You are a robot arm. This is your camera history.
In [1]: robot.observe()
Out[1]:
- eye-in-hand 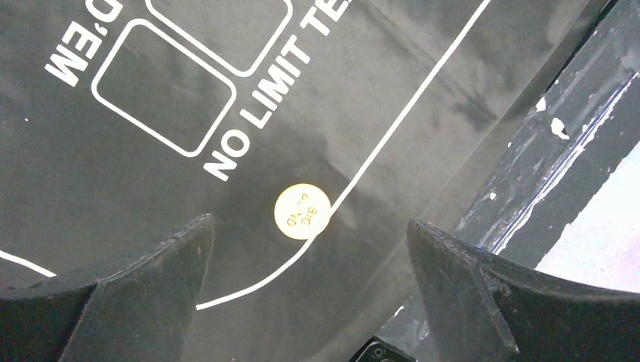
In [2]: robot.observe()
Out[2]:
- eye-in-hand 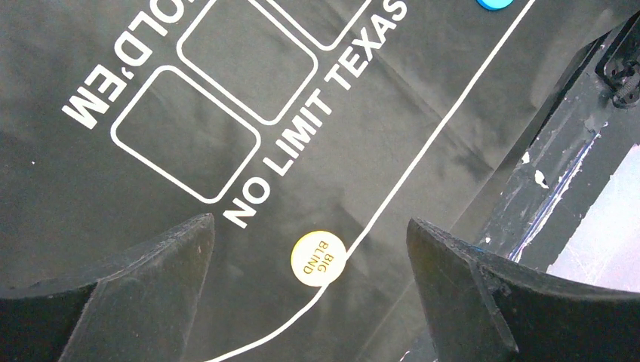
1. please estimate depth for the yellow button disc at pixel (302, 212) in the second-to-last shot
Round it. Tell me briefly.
29 centimeters.
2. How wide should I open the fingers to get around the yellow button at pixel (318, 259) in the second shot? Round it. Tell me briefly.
About 5 centimeters, judging by the image.
